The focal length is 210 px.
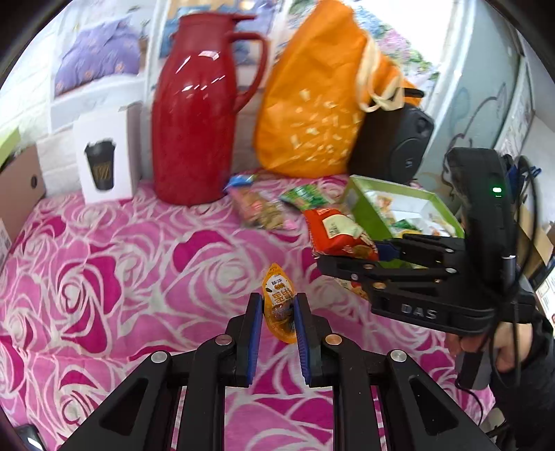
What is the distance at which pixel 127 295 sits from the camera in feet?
0.563

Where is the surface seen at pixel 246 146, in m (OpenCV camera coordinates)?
(-0.066, -0.197, 0.400)

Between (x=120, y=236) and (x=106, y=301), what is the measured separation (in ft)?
0.296

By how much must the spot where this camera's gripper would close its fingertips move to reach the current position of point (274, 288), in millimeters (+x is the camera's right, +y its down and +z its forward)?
(-2, -8, -8)

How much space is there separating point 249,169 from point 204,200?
16.9 cm

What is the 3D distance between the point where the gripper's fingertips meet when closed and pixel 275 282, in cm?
1.3

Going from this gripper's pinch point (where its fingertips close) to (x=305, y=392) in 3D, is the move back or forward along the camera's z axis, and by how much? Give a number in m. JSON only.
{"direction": "forward", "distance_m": 0.025}

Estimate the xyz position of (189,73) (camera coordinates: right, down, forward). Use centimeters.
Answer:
(-11.0, -21.0, 18.4)

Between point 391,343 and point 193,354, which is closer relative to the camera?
point 193,354

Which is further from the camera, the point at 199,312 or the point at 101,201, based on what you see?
the point at 101,201

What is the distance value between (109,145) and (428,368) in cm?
52.2

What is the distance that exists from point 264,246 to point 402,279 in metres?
0.179

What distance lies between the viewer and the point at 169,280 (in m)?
0.199

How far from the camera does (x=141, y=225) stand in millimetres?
236

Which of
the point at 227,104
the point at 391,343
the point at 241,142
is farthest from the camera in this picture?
the point at 241,142

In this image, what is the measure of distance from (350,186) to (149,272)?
1.012ft

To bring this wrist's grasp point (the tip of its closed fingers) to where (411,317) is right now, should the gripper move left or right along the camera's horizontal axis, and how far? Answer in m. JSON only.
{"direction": "right", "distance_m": 0.073}

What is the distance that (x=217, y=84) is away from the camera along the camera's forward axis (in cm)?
21.1

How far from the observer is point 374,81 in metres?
0.312

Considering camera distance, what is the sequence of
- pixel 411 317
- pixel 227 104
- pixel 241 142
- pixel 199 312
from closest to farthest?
pixel 411 317
pixel 199 312
pixel 227 104
pixel 241 142

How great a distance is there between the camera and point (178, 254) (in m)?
0.224

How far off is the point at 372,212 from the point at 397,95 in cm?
26.7

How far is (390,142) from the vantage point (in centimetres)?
34.3

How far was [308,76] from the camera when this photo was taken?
24.7cm

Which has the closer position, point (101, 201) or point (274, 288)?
point (274, 288)

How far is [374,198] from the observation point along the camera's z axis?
1.146 feet

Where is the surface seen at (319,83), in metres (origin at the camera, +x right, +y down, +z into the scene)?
(0.066, -0.257, 0.269)
